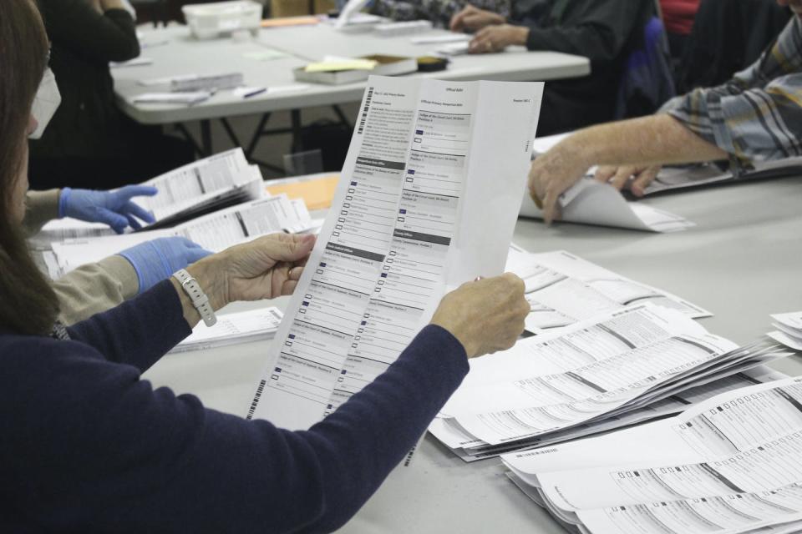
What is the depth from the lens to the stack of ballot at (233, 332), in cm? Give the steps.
Edge pixels: (174, 347), (277, 330)
Physical size across the line of sight ≈ 16.2 cm
Apparent size = √((277 - 174)² + (347 - 330)²) = 104 px
Focal length ≈ 880 px
Distance from the camera = focal length × physical size / apparent size = 880 × 16.2 / 104 = 137.1 cm
